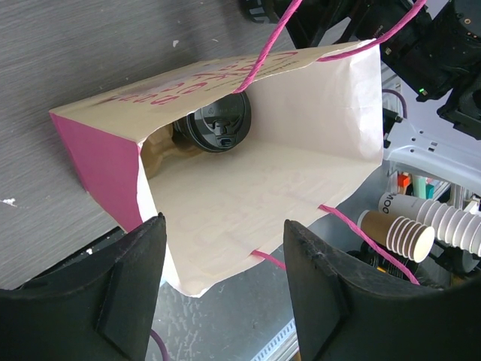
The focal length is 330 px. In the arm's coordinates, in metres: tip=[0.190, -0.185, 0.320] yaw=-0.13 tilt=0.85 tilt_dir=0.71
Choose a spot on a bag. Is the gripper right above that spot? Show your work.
Bag: pixel (225, 195)
Spot straight below the gripper: (68, 140)
Gap right in the image ≈ 0.100 m
Gap up in the image ≈ -0.042 m
Image right, in the arm's axes = (cos(yaw), sin(yaw)) = (cos(-0.13), sin(-0.13)) = (0.992, -0.130)
Image up, in the arm's axes = (-sin(yaw), cos(yaw)) = (0.130, 0.992)
Move = gap right · image right + gap up · image up = 0.100 · (0.992, -0.130) + (-0.042) · (0.130, 0.992) = (0.094, -0.055) m
New position = tip + move = (0.190, -0.185) + (0.094, -0.055) = (0.284, -0.240) m
Distance to move = √(0.094² + (-0.055)²) = 0.109 m
Lined up (within 0.02 m)? 0.109 ≥ 0.02, so no
